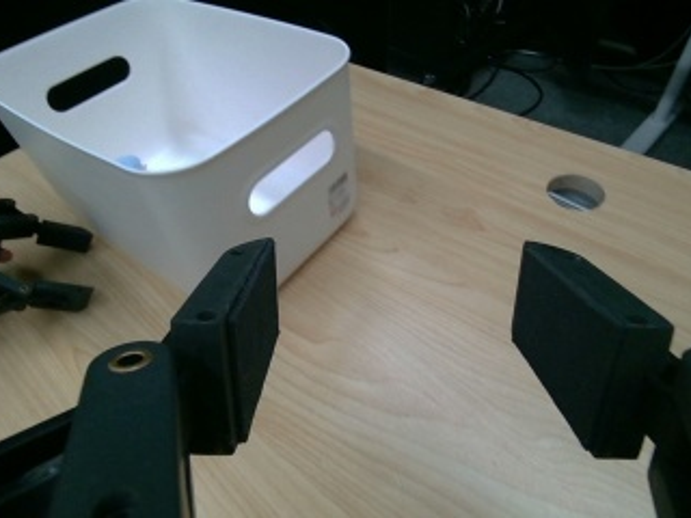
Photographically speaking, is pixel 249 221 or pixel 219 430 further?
pixel 249 221

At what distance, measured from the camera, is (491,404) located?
297 mm

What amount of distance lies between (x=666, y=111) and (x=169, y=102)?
156.4cm

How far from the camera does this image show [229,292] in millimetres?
80

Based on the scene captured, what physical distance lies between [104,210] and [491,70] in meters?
1.849

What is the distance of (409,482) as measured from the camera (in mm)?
272

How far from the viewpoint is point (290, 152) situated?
301 mm

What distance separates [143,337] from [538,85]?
180.9cm

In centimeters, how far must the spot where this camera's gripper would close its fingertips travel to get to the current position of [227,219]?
19.6

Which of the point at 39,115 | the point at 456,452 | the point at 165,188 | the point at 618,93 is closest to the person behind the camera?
the point at 165,188

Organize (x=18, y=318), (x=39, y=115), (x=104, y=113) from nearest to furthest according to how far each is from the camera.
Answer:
(x=18, y=318), (x=39, y=115), (x=104, y=113)

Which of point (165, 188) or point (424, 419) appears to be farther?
point (424, 419)

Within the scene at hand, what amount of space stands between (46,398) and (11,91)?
25.0cm

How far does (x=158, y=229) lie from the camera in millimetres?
294

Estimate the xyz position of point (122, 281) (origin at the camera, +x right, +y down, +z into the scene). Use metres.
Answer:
(-0.189, 0.019, 0.401)

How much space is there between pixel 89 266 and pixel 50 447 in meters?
0.398

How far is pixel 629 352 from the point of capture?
7.0 centimetres

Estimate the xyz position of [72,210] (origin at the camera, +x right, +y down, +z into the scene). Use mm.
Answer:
(-246, -44, 428)

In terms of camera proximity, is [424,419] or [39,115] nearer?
[424,419]

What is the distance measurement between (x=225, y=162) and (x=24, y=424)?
232 millimetres

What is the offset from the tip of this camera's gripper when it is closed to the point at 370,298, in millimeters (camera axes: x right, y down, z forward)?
(8, 24, 251)

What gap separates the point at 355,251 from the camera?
39.8 centimetres

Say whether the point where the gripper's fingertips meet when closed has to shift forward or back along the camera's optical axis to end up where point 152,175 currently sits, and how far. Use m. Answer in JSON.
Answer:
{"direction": "forward", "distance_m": 0.136}

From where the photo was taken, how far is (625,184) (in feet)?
1.377

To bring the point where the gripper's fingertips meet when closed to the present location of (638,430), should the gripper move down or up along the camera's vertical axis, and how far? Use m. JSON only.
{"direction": "down", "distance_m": 0.022}

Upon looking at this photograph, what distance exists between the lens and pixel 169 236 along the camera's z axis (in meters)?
0.291

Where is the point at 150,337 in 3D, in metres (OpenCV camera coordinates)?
(-0.148, 0.060, 0.359)
